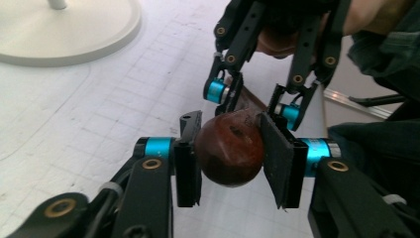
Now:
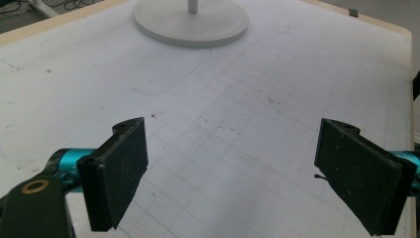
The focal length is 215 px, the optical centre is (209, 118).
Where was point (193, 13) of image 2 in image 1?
[59, 9]
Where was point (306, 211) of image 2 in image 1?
out of view
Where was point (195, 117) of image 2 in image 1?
[65, 187]
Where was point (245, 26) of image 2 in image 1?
[137, 21]
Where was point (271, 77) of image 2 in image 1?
[174, 94]
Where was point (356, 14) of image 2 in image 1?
out of view
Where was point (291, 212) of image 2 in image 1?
out of view
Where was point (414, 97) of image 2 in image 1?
[323, 88]
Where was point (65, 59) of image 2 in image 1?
out of view
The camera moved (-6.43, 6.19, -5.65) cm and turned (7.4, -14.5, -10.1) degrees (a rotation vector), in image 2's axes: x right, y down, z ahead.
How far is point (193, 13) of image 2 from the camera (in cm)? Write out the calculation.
Match in image 1: (59, 9)
Lens distortion: small
Without the rotation = (59, 9) rotated by (-7.4, 14.5, 10.1) degrees = (149, 36)
Parallax in x = 149 − 193 = -44 px
Pixels from centre = 149 − 209 = -60 px
Depth = (focal length × move right − pixels from centre × move ahead) ÷ parallax = (215 × (-6.43) − (-60) × (-5.65)) ÷ (-44) = (-1382.45 − 339) ÷ (-44) = -1721.45 ÷ (-44) = 39.1 cm
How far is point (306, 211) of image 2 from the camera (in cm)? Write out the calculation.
Match in image 1: out of view, so can't triangulate
Depth by eye ≈ 18.5 cm
